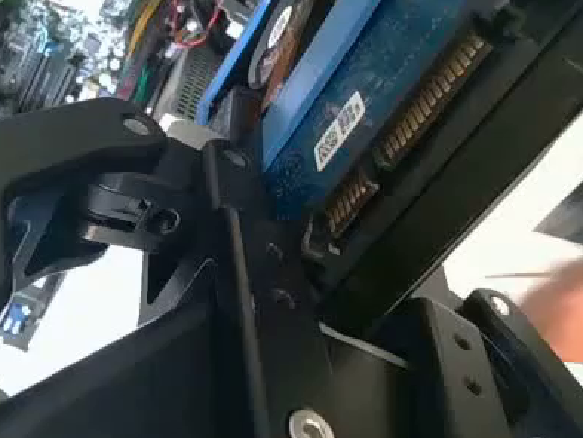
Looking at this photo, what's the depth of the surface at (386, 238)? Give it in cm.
Roughly 10.4 cm
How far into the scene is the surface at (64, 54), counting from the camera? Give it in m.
Roughly 0.424 m
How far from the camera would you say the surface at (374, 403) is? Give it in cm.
Roughly 8.9 cm
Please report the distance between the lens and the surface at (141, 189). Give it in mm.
Roughly 103 mm
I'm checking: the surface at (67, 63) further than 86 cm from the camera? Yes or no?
No
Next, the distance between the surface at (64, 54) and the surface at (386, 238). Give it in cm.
Roughly 39.1 cm
